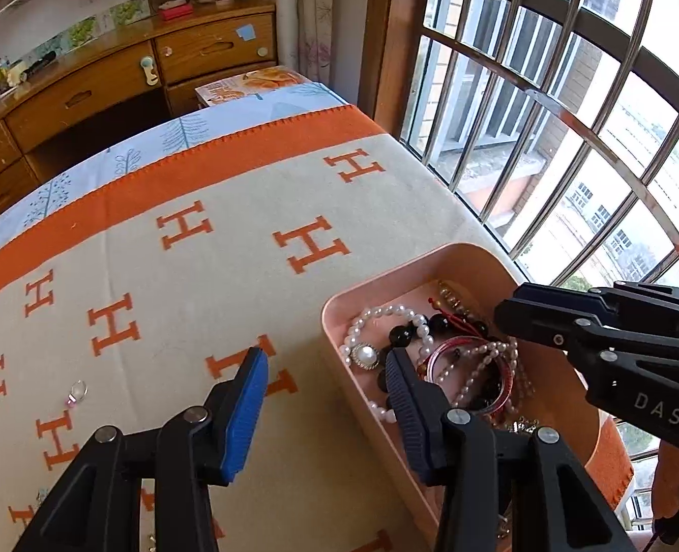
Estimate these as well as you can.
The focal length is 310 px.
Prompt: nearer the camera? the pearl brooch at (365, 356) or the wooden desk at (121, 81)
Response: Going with the pearl brooch.

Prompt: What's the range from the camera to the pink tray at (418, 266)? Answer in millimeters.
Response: Looks like 197 mm.

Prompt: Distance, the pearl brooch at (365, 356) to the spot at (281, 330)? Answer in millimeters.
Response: Around 59 mm, point to point.

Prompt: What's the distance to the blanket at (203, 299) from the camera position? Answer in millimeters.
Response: Depth: 214 mm.

